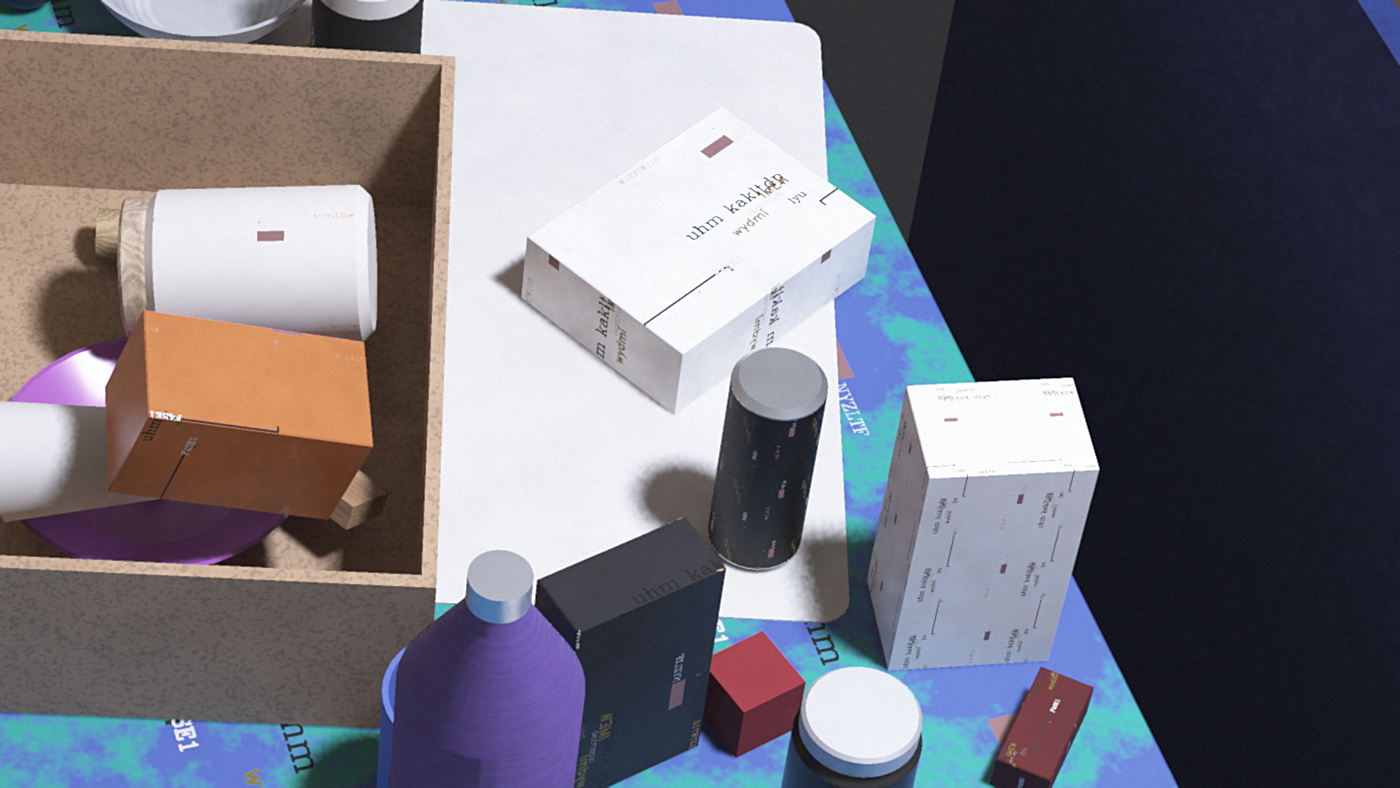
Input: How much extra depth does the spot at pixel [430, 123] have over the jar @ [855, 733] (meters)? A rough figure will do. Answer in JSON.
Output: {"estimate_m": 0.4}
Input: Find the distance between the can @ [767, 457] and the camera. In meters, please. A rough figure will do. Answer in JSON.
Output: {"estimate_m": 2.0}
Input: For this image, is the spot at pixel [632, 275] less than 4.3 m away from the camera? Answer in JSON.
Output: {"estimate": true}
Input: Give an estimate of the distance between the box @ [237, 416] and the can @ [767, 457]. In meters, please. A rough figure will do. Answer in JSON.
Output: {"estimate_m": 0.3}
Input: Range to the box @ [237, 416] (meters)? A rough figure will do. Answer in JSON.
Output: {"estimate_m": 1.9}
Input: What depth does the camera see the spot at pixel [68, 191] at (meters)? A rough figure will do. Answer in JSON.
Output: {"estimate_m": 2.3}
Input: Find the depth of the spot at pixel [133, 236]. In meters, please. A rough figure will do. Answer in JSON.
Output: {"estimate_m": 2.1}
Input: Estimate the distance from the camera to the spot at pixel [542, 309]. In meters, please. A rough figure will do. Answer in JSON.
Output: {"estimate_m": 2.2}
